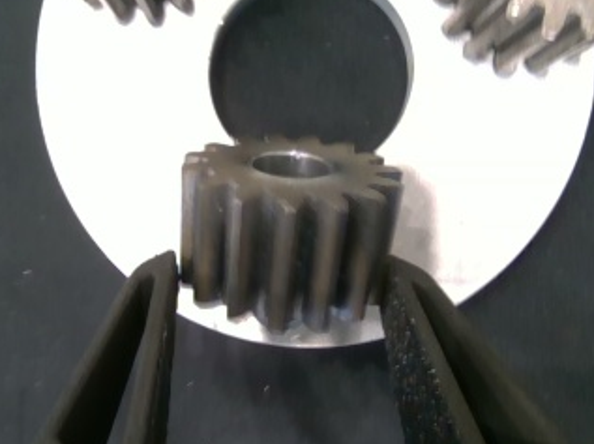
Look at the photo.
[request] Can the hand, opened 17 mm, get around the small silver-grey metal spur gear at x=291, y=201?
[reply] no
[request] the small silver-grey metal spur gear at x=291, y=201 or the white disc nearer to camera
[reply] the small silver-grey metal spur gear
